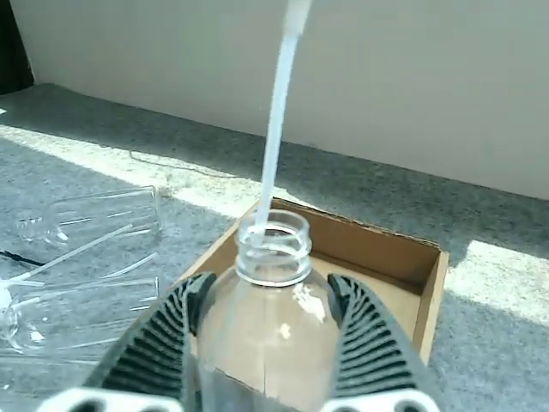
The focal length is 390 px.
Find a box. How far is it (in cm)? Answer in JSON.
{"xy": [403, 268], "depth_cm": 30.1}
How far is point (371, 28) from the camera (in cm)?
40.5
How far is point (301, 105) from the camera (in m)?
0.48
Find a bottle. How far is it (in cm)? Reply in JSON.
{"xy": [268, 335], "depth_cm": 9.6}
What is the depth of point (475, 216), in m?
0.39
